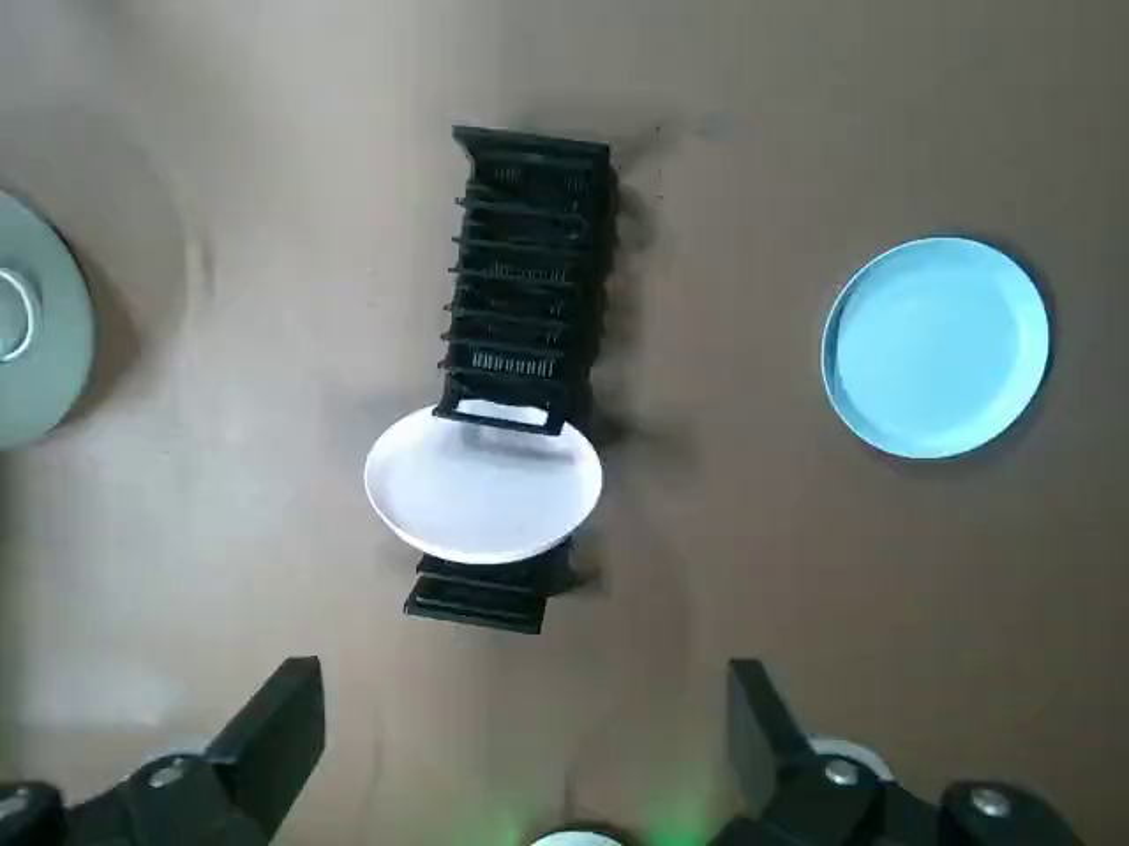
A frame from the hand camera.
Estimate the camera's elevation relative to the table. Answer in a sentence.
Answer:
It's 24.1 inches up.
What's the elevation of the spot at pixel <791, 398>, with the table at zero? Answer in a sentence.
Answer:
It's 0.0 inches up.
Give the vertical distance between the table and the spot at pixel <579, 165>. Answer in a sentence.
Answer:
It's 2.0 inches up.
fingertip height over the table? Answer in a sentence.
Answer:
The tips are 18.5 inches up.
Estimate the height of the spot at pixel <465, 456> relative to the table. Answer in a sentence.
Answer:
Its height is 2.1 inches.
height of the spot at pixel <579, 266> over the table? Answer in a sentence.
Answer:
Its height is 1.3 inches.
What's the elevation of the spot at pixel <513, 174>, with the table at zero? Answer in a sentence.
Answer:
It's 1.0 inches up.
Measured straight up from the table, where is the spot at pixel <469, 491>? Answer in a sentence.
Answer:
Its height is 3.5 inches.
